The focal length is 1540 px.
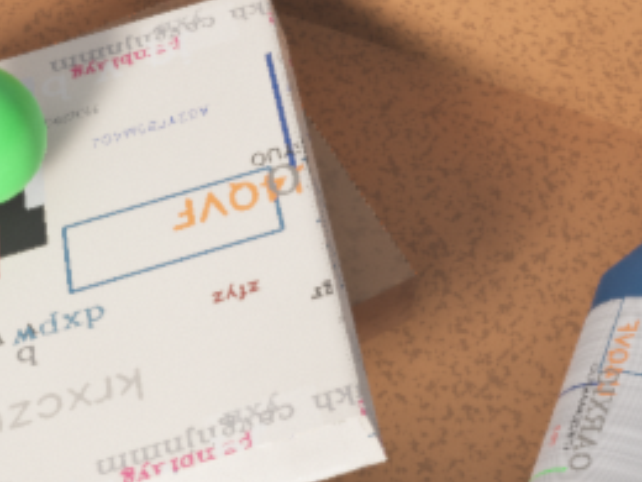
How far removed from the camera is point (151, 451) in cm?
42.2

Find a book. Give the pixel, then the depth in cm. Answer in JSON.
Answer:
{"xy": [139, 302], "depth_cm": 45.4}

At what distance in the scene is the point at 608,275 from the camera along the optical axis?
46.3 cm

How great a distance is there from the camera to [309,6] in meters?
0.574

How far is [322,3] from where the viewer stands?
1.870ft
